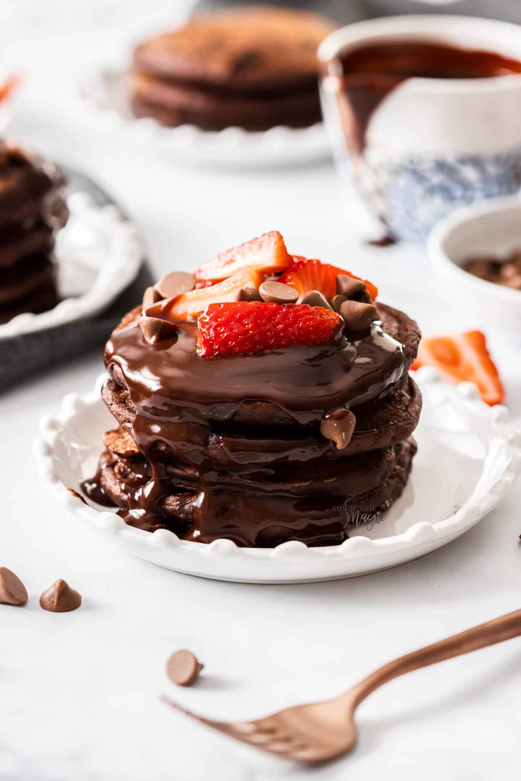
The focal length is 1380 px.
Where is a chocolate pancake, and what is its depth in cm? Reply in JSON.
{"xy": [258, 429], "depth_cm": 34.9}
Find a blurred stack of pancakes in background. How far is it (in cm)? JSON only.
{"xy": [233, 70], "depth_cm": 65.7}
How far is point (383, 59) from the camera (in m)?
0.571
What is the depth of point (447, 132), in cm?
51.9
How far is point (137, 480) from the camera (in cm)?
37.0
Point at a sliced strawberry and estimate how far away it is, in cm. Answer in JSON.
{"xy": [262, 327], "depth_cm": 34.6}
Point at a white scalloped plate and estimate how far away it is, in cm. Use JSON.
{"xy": [191, 137], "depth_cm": 63.8}
